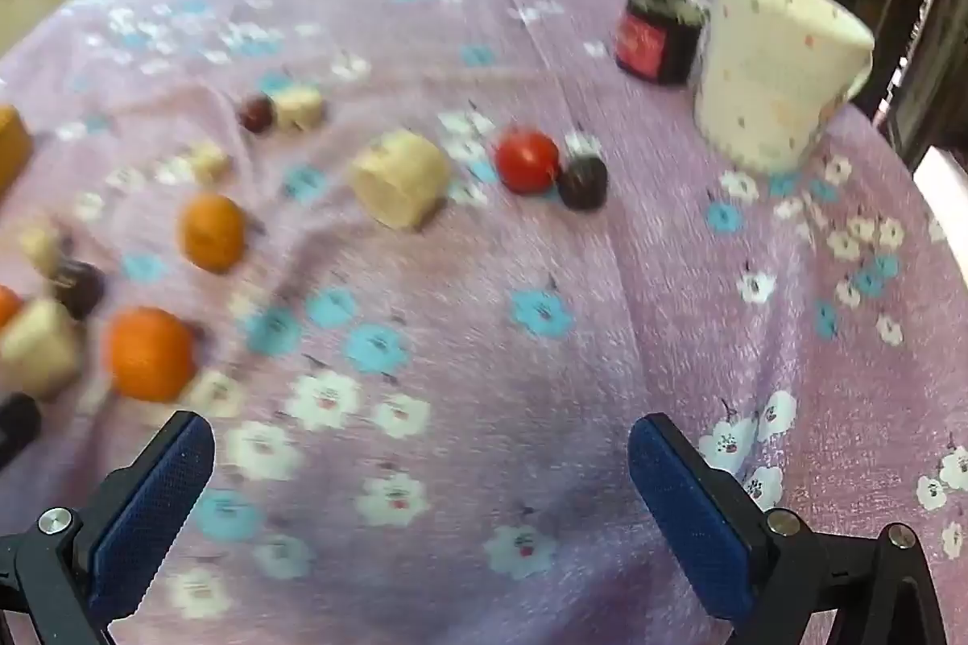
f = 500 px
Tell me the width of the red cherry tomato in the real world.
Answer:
approx. 29mm
